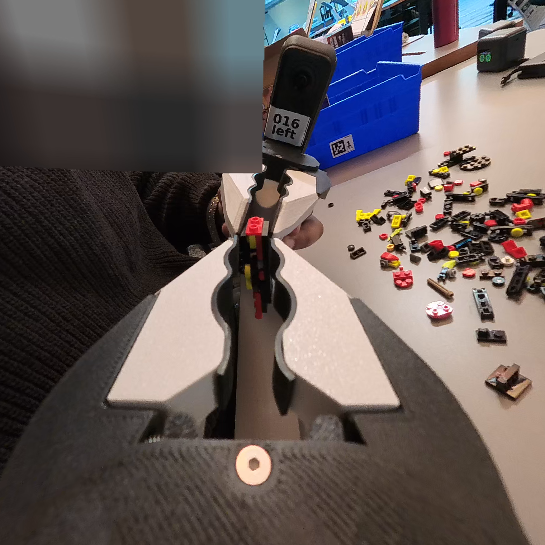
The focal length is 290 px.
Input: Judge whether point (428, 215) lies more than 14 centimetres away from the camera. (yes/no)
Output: yes
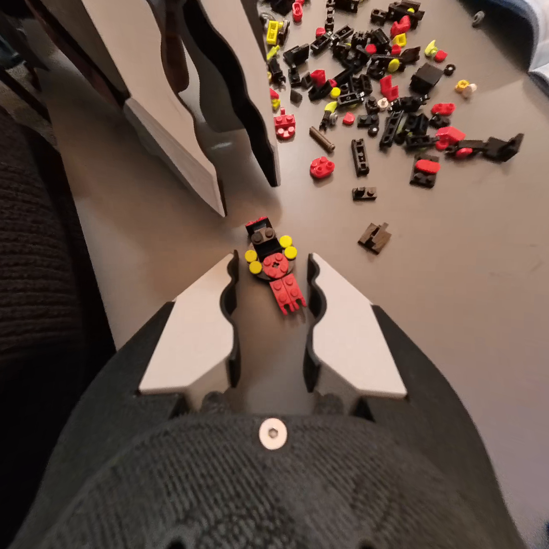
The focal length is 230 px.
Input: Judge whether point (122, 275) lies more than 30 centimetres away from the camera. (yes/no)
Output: no
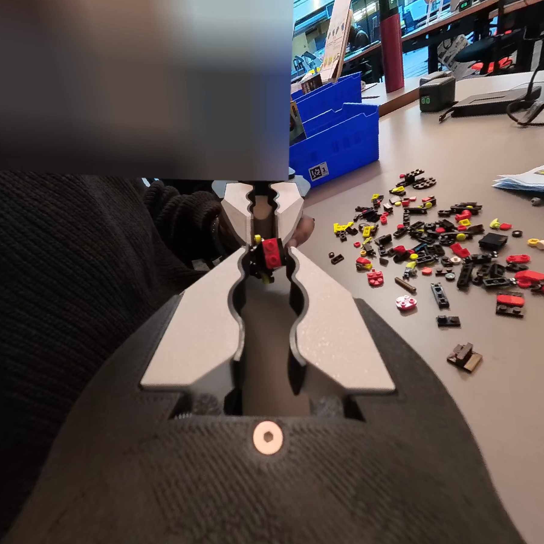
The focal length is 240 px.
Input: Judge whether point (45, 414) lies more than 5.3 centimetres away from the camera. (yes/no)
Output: yes
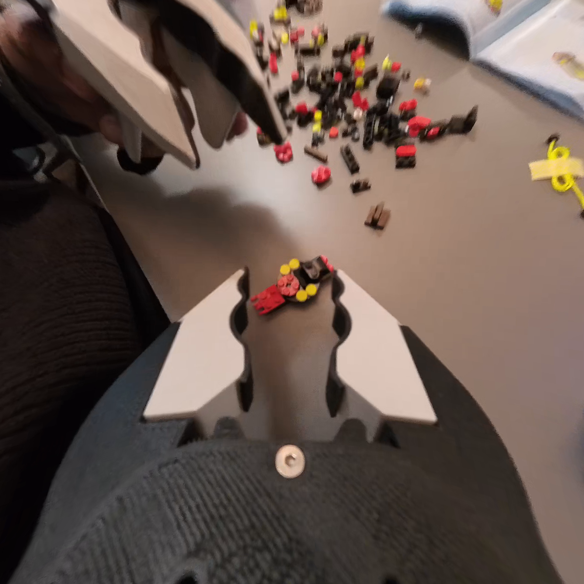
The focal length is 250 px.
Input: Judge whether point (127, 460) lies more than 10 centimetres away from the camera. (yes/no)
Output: no
